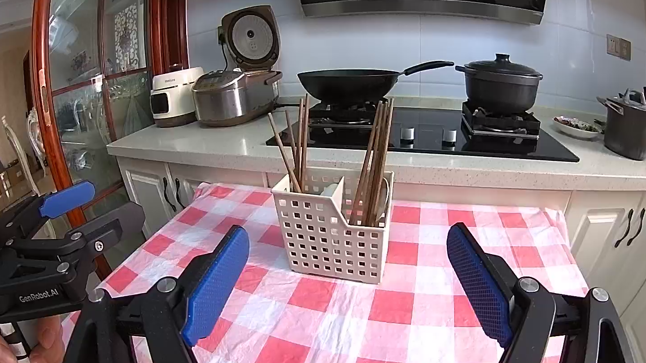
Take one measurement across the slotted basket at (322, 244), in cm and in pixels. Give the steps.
Physical span: about 16.0 cm
Edges: (327, 276), (333, 168)
Span in pixels = sqrt((333 - 327)^2 + (276 - 168)^2) = 108 px
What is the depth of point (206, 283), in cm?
7.9
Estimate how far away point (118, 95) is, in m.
1.118
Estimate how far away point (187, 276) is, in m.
0.079
